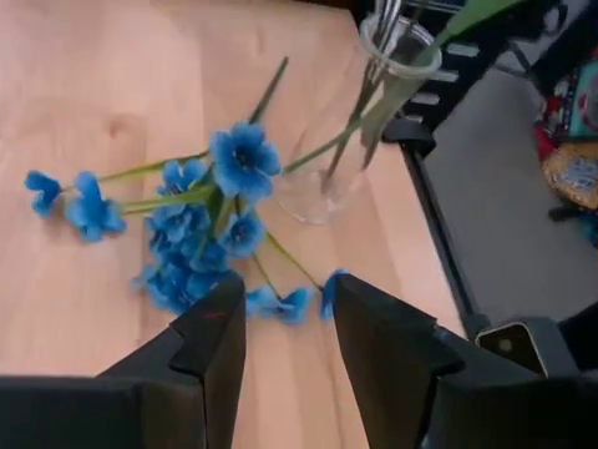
(1) How much reach is still needed along the approach axis to get level with the vase located at column 386, row 74?
Options: 13 centimeters | 9 centimeters
Solution: 13 centimeters
(2) Is the gripper going to be short of the green stem located at column 278, row 248 even after moving 39 centimeters in the direction it points?
Options: Yes | No
Solution: No
(3) To get the tool pointing straight at the vase located at column 386, row 74, which way do I go and by how much?
Options: 6 centimeters left and 6 centimeters down | 6 centimeters left and 6 centimeters up | 6 centimeters right and 6 centimeters down | 6 centimeters right and 6 centimeters up
Solution: 6 centimeters right and 6 centimeters up
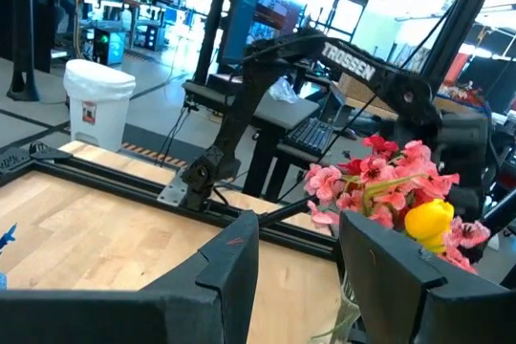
(4) How much reach is still needed along the approach axis to get level with the vase located at column 348, row 313?
Options: 25 centimeters | 13 centimeters
Solution: 25 centimeters
(5) Is the gripper going to be short of the yellow tulip located at column 429, row 218 even after moving 9 centimeters in the direction it points?
Options: Yes | No
Solution: Yes
(6) To get the tool pointing straight at the vase located at column 348, row 313, which way do I go and by how much?
Options: 10 centimeters right and 28 centimeters up | 10 centimeters left and 28 centimeters down | 10 centimeters right and 28 centimeters down | 10 centimeters left and 28 centimeters up
Solution: 10 centimeters right and 28 centimeters down
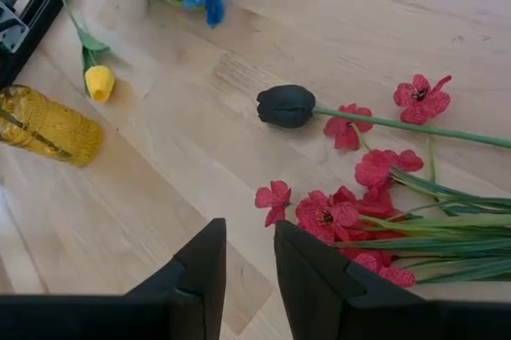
(7) How much reach is still needed along the approach axis to get level with the green stem located at column 486, row 139?
Options: 5 centimeters | 9 centimeters | 3 centimeters
Solution: 9 centimeters
(8) Is the gripper going to be short of the dark bud located at column 285, row 107 even after moving 20 centimeters in the direction it points?
Options: Yes | No
Solution: No
(9) To get the tool pointing straight at the yellow bud located at column 98, row 77, which way do I go and by how much?
Options: 16 centimeters right and 4 centimeters up | 16 centimeters left and 4 centimeters up | 16 centimeters right and 4 centimeters down | 16 centimeters left and 4 centimeters down
Solution: 16 centimeters left and 4 centimeters up
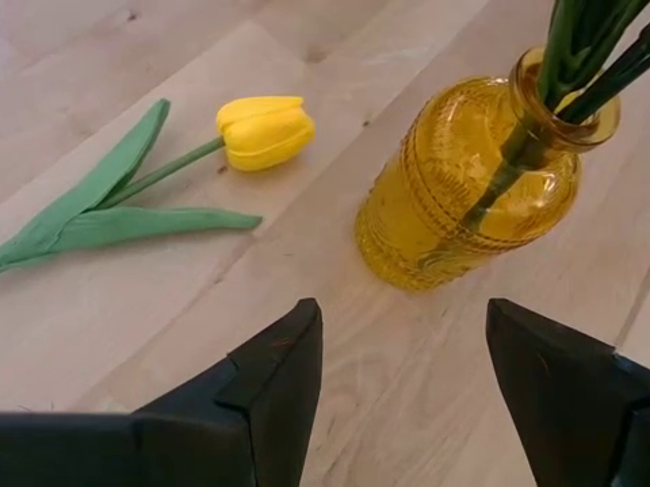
(10) How much reach is still needed along the approach axis to get level with the yellow tulip located at column 264, row 122?
Options: 1 centimeter | 3 centimeters | 11 centimeters | 6 centimeters
Solution: 11 centimeters
(11) Is the gripper going to be short of the yellow vase located at column 462, row 203 even after moving 2.2 centimeters in the direction it points?
Options: Yes | No
Solution: Yes
(12) To get the tool pointing straight at the yellow tulip located at column 264, row 122, which way do I go and by how much?
Options: 6 centimeters right and 4 centimeters up | 6 centimeters right and 4 centimeters down | 6 centimeters left and 4 centimeters up | 6 centimeters left and 4 centimeters down
Solution: 6 centimeters left and 4 centimeters up
